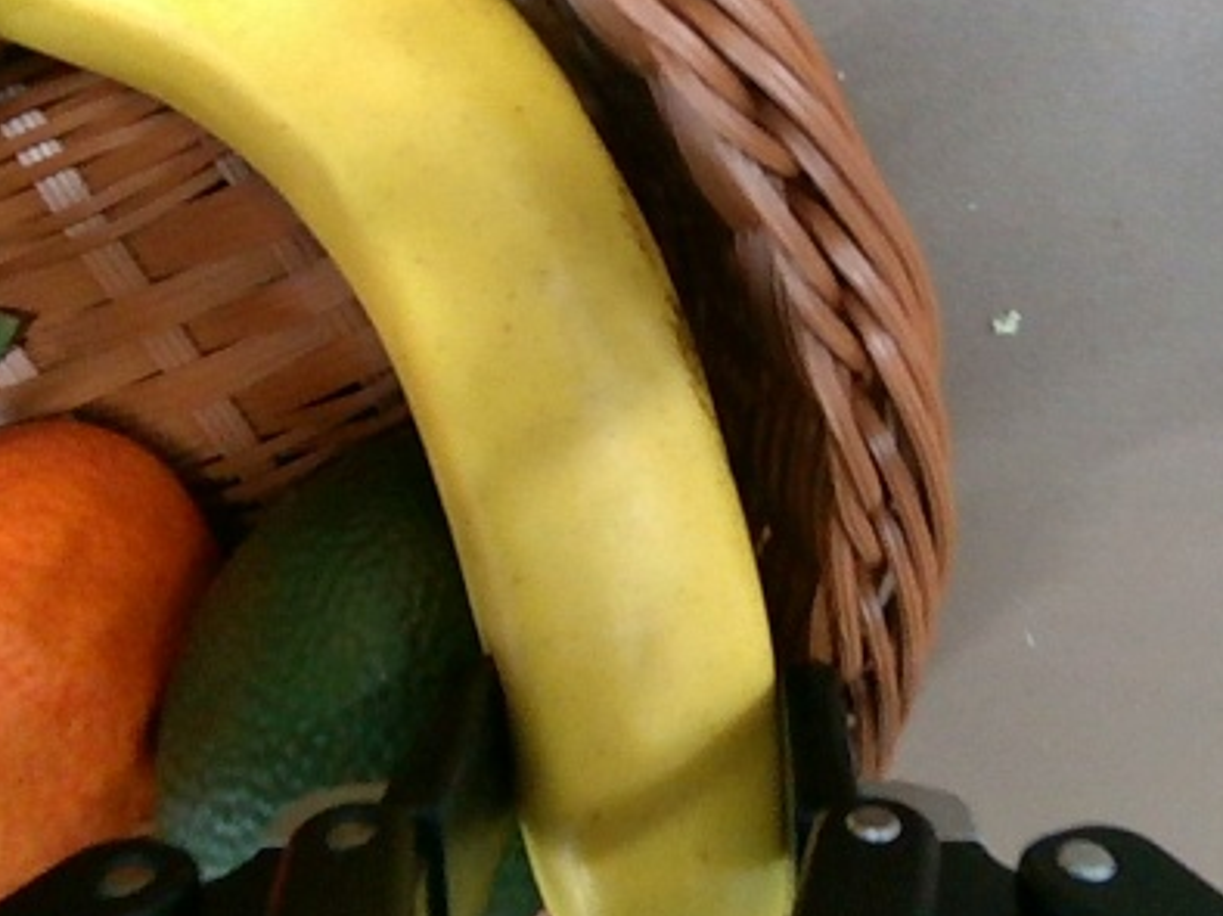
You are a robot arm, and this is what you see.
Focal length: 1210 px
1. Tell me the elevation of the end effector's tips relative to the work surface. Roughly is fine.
about 64 millimetres
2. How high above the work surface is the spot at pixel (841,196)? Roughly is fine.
about 70 millimetres
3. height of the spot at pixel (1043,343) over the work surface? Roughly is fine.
about 0 millimetres
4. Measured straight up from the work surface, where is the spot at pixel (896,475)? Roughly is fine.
about 66 millimetres
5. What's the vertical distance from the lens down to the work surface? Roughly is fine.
about 196 millimetres
